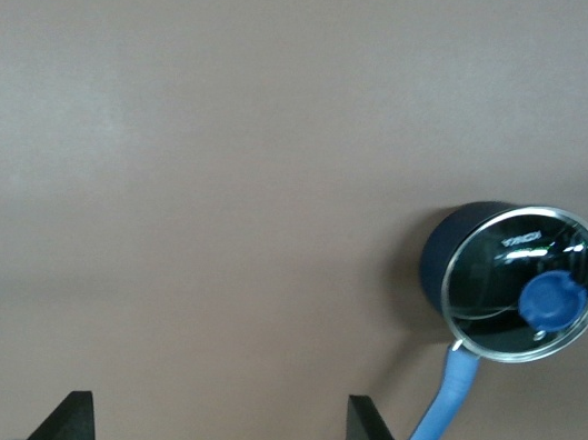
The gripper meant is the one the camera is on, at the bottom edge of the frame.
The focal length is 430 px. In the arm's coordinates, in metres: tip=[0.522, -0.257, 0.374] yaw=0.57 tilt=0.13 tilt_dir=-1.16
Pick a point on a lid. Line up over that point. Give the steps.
Lid: pixel (527, 286)
Spot straight below the gripper: (245, 242)
Error right in the image ≈ 0.270 m
Error up in the image ≈ -0.023 m
Image right, in the arm's axes = (cos(yaw), sin(yaw)) = (cos(0.57), sin(0.57)) = (0.842, 0.540)
Image up, in the arm's axes = (-sin(yaw), cos(yaw)) = (-0.540, 0.842)
Move = error right × image right + error up × image up = 0.270 × (0.842, 0.540) + (-0.023) × (-0.540, 0.842) = (0.240, 0.126) m
New position = tip + move = (0.522, -0.257) + (0.240, 0.126) = (0.762, -0.131) m
Distance to move = √(0.240² + 0.126²) = 0.271 m
Lined up already (within 0.02 m)? 0.271 ≥ 0.02, so no
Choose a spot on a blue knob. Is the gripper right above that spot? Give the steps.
Blue knob: pixel (551, 301)
Spot straight below the gripper: (245, 242)
Error right in the image ≈ 0.298 m
Error up in the image ≈ -0.040 m
Image right, in the arm's axes = (cos(yaw), sin(yaw)) = (cos(0.57), sin(0.57)) = (0.842, 0.540)
Image up, in the arm's axes = (-sin(yaw), cos(yaw)) = (-0.540, 0.842)
Move = error right × image right + error up × image up = 0.298 × (0.842, 0.540) + (-0.040) × (-0.540, 0.842) = (0.273, 0.127) m
New position = tip + move = (0.522, -0.257) + (0.273, 0.127) = (0.795, -0.130) m
Distance to move = √(0.273² + 0.127²) = 0.301 m
Lined up (within 0.02 m)? 0.301 ≥ 0.02, so no
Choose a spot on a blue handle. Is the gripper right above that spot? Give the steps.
Blue handle: pixel (460, 366)
Spot straight below the gripper: (245, 242)
Error right in the image ≈ 0.241 m
Error up in the image ≈ -0.132 m
Image right, in the arm's axes = (cos(yaw), sin(yaw)) = (cos(0.57), sin(0.57)) = (0.842, 0.540)
Image up, in the arm's axes = (-sin(yaw), cos(yaw)) = (-0.540, 0.842)
Move = error right × image right + error up × image up = 0.241 × (0.842, 0.540) + (-0.132) × (-0.540, 0.842) = (0.274, 0.019) m
New position = tip + move = (0.522, -0.257) + (0.274, 0.019) = (0.796, -0.238) m
Distance to move = √(0.274² + 0.019²) = 0.275 m
Lined up (within 0.02 m)? 0.275 ≥ 0.02, so no
